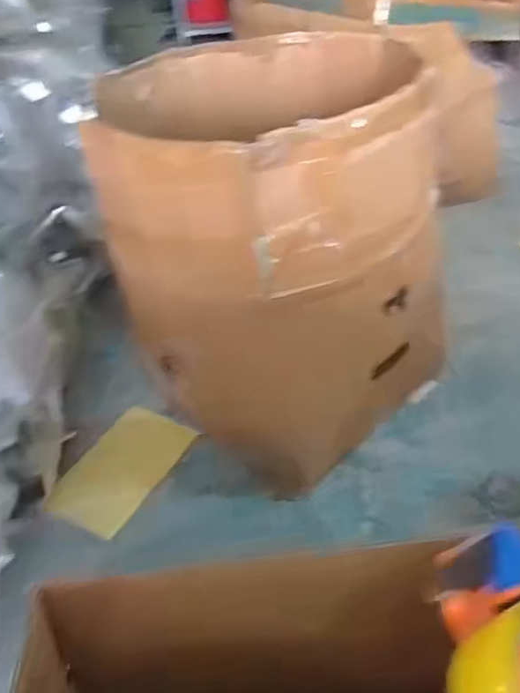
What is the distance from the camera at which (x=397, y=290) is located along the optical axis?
1.06 metres

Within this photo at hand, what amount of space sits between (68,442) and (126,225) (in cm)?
60.4

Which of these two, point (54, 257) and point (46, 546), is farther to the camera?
point (54, 257)

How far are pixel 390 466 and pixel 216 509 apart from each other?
1.200 ft

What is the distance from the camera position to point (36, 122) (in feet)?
5.15

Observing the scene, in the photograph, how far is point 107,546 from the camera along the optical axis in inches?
45.56

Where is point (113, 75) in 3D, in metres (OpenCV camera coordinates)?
(-0.268, -0.498, 1.142)

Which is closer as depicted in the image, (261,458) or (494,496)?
(494,496)

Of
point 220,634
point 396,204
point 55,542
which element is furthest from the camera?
point 55,542

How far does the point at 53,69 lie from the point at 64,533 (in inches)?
45.19

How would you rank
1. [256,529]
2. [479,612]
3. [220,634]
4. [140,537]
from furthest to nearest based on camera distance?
[256,529]
[140,537]
[220,634]
[479,612]

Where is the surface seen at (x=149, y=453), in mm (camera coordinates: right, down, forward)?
(-226, 218, 1354)

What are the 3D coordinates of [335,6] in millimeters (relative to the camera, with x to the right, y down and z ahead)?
(192, -872, 1532)

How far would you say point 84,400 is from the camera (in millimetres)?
1399

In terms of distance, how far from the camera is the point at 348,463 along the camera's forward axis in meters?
1.20

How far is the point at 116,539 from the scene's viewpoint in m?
1.18

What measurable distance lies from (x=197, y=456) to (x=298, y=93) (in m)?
0.86

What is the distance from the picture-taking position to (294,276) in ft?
3.10

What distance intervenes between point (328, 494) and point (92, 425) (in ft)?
1.85

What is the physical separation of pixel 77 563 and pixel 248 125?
958 mm

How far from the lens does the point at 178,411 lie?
133.5 cm

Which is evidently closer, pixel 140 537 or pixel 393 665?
pixel 393 665

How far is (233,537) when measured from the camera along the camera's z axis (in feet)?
4.31
